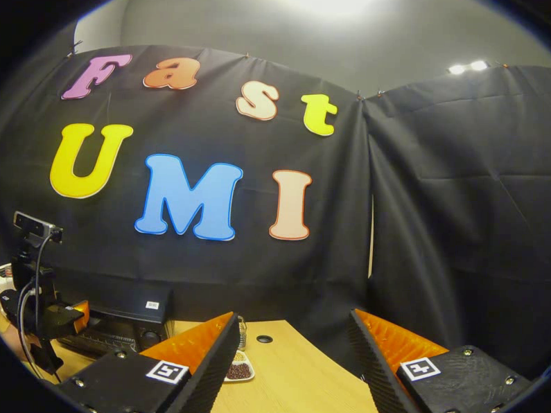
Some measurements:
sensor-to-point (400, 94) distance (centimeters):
89.4
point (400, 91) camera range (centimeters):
90.0
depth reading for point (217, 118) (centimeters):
75.5
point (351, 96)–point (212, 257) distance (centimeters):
117.0
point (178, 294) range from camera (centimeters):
63.4
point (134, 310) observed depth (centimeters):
35.5
